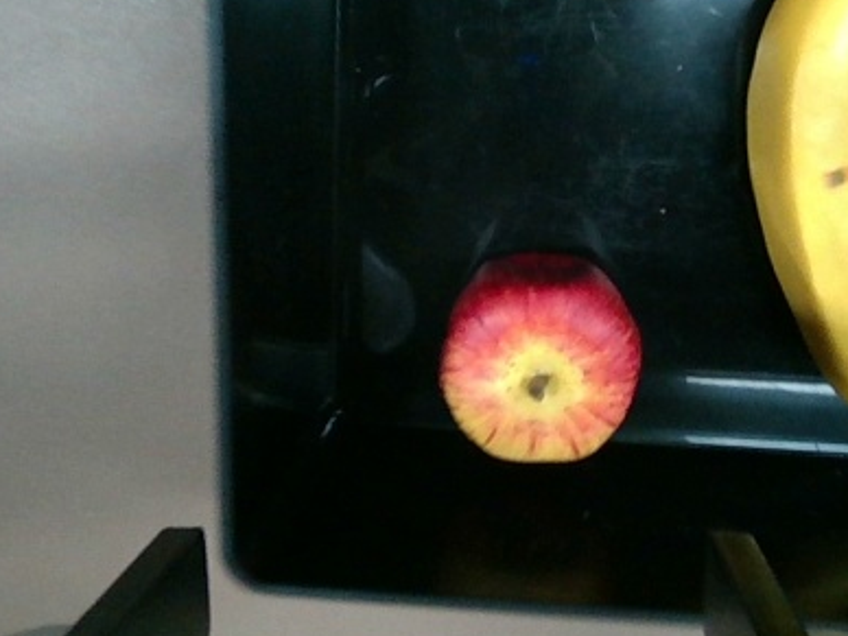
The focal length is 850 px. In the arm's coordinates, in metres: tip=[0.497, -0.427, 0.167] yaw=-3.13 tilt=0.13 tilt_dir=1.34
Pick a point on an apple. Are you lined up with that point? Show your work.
Apple: at (543, 359)
Where the gripper would land: (487, 380)
Error right in the picture ≈ 0.017 m
Error up in the picture ≈ 0.008 m
Picture right, in the arm's axes = (cos(yaw), sin(yaw)) = (cos(-3.13), sin(-3.13)) = (-1.000, -0.012)
Picture up, in the arm's axes = (-sin(yaw), cos(yaw)) = (0.012, -1.000)
Move = error right × picture right + error up × picture up = 0.017 × (-1.000, -0.012) + 0.008 × (0.012, -1.000) = (-0.017, -0.008) m
Goal = tip + move = (0.497, -0.427) + (-0.017, -0.008) = (0.480, -0.435) m
Length of the move = √((-0.017)² + (-0.008)²) = 0.019 m
Lined up (within 0.02 m)? 0.019 < 0.02, so yes
